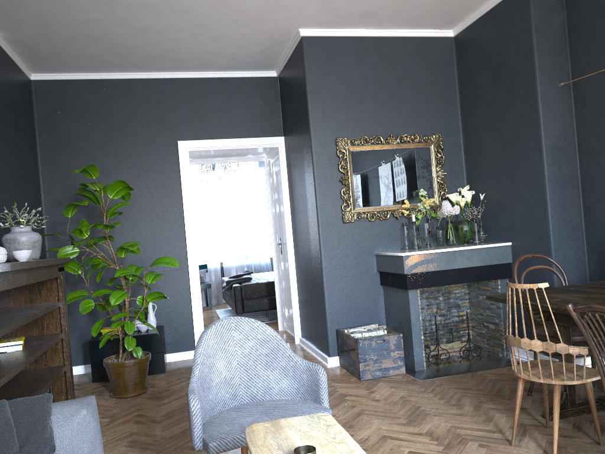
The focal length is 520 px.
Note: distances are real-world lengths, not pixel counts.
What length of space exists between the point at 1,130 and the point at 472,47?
405cm

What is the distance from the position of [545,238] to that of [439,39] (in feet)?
7.20

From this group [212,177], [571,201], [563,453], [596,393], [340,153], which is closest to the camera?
[563,453]

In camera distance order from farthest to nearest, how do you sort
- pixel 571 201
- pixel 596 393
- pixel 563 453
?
pixel 571 201 > pixel 596 393 > pixel 563 453

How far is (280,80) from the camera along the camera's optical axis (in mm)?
5650

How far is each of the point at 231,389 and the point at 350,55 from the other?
3.38m

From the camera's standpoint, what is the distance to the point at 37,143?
519 cm

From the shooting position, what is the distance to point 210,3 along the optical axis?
3985mm

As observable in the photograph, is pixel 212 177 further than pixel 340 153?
Yes

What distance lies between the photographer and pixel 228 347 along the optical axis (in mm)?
2500

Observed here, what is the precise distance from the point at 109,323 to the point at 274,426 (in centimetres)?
401

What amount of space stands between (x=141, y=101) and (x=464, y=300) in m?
3.80

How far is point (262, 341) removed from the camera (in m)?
2.55

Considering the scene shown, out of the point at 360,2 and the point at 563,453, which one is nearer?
the point at 563,453

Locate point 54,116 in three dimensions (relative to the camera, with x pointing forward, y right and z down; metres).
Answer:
(5.23, -2.48, -1.18)

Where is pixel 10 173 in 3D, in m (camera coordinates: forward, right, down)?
(4.29, -2.38, -0.51)

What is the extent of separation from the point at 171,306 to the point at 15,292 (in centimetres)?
180

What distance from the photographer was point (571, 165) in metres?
4.00

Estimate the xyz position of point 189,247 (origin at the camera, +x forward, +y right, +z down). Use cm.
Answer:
(547, -118, 13)

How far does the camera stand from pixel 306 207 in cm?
501

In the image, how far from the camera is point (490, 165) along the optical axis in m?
4.62

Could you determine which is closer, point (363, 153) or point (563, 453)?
point (563, 453)

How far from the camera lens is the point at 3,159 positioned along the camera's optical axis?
13.6 feet
